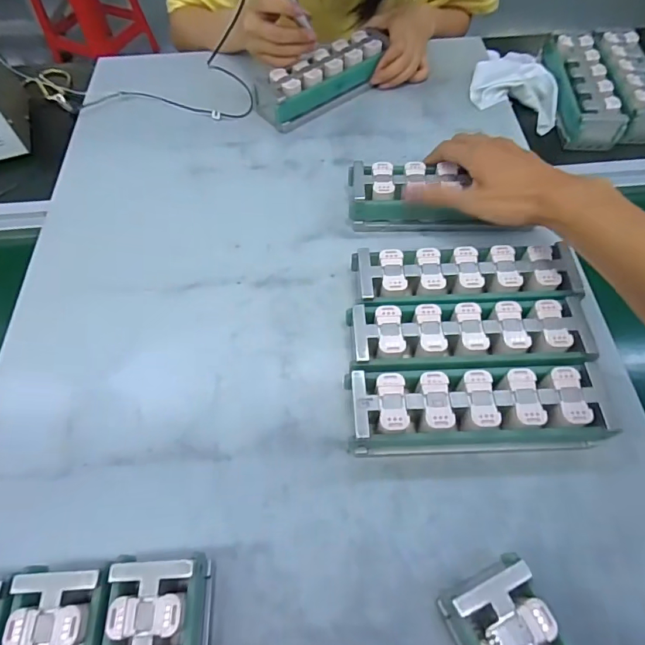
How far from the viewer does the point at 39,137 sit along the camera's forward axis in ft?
1.94

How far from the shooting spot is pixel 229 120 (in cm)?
57.2

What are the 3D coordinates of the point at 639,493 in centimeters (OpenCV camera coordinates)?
(23.6, 12.8, 32.8)

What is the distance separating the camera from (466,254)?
390 millimetres

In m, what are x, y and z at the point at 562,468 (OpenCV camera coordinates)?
(0.187, 0.114, 0.343)

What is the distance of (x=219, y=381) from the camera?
15.09 inches

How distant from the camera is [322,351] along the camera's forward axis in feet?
1.30

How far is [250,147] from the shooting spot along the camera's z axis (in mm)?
542

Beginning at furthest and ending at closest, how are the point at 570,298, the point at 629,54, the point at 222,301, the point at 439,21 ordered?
the point at 439,21, the point at 629,54, the point at 222,301, the point at 570,298

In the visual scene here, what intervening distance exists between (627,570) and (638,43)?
67.6cm

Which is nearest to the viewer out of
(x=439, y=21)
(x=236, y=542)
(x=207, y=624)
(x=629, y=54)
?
(x=207, y=624)

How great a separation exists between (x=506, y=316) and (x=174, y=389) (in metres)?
0.29

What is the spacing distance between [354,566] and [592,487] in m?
0.19

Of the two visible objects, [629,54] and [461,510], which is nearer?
[461,510]

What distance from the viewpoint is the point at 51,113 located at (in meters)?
0.63

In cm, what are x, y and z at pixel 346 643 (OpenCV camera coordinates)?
(1.6, 21.4, 29.3)

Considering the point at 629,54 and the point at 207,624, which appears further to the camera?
the point at 629,54

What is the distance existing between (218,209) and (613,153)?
0.51m

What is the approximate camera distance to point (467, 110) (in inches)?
22.39

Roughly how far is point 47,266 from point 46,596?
29.9cm

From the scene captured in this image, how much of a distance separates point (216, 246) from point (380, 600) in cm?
35.1

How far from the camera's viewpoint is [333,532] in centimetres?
32.4

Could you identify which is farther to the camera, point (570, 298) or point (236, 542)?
point (570, 298)
